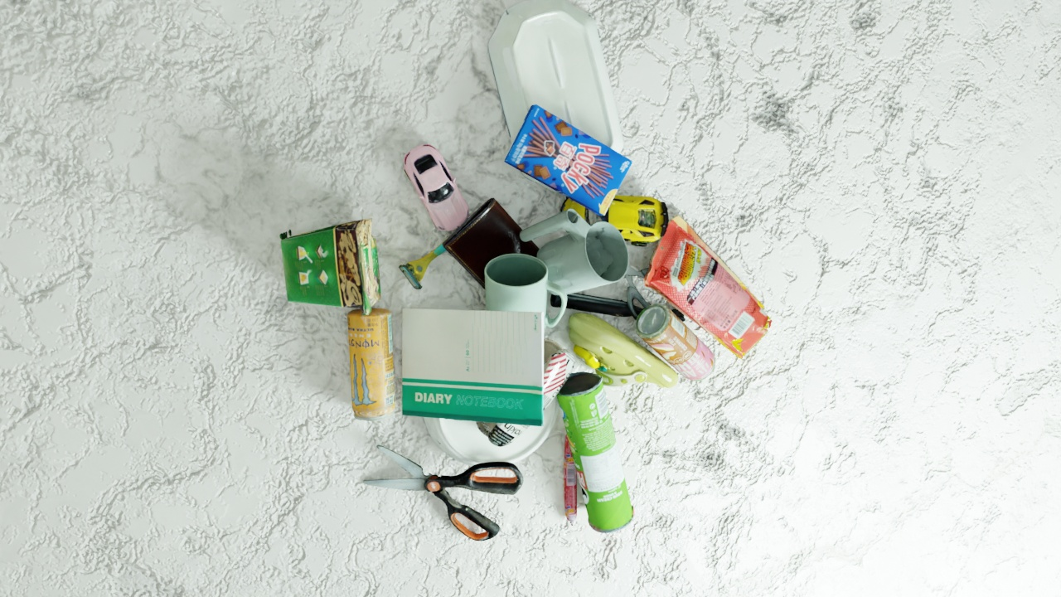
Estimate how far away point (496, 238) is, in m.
1.039
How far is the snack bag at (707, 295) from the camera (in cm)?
112.1
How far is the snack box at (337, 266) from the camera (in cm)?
97.7
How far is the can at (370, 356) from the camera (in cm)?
102.6
